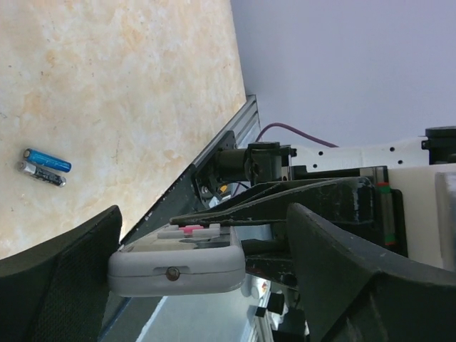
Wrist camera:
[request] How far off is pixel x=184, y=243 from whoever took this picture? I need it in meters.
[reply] From the viewpoint of this photo, pixel x=184, y=243 is 0.134 m away.
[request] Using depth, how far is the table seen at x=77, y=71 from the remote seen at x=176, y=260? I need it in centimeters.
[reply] The table seen at x=77, y=71 and the remote seen at x=176, y=260 sit about 26.1 cm from each other.
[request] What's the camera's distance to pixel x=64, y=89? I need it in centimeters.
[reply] Pixel x=64, y=89 sits 28.0 cm from the camera.
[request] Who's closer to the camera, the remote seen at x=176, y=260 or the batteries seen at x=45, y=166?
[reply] Measured from the camera, the closer of the remote seen at x=176, y=260 and the batteries seen at x=45, y=166 is the remote.
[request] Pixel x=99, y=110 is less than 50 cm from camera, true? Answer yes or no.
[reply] yes
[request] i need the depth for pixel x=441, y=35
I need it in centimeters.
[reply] Pixel x=441, y=35 is at a depth of 63.1 cm.
